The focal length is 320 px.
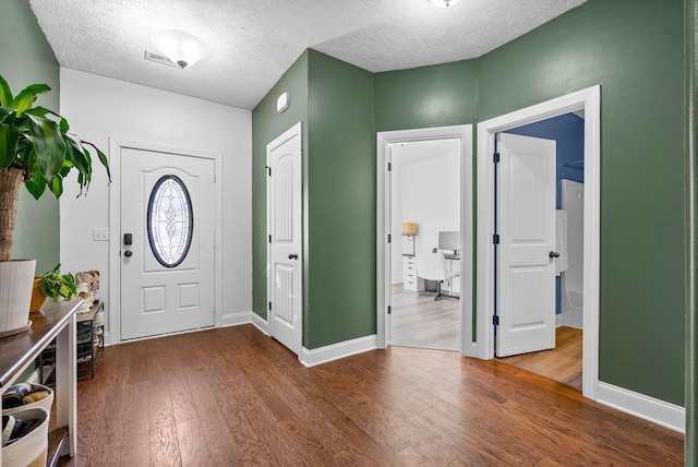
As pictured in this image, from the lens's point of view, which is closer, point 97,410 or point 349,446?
point 349,446

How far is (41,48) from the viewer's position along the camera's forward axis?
2465 mm

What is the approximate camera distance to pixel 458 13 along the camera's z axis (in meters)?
2.28

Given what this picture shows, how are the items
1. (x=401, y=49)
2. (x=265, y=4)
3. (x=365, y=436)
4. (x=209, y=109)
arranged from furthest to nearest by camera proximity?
(x=209, y=109) → (x=401, y=49) → (x=265, y=4) → (x=365, y=436)

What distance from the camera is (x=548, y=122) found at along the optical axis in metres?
3.56

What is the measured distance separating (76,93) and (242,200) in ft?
6.02

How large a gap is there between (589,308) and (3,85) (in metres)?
3.24

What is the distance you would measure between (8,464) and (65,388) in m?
0.56

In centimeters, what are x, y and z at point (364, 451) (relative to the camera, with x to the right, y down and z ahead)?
(8, 113, 165)

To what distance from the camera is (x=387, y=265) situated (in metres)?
3.13

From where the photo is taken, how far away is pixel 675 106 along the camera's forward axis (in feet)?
5.89

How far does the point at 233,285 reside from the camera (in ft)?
12.8

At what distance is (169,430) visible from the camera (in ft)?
6.00

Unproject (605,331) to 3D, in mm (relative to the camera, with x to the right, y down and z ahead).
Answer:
(1699, 646, 2102)

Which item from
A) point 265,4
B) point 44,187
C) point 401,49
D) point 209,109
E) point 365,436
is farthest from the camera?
point 209,109

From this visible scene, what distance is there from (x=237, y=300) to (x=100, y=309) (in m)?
1.37

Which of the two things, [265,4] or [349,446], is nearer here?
[349,446]

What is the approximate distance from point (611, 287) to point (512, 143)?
4.63 feet

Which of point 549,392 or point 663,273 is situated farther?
point 549,392

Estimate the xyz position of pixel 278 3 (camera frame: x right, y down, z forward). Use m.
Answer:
(-0.48, -1.58, 2.19)

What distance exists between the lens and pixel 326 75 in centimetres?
282

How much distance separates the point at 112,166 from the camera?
321cm

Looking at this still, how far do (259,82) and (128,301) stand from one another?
2650 millimetres
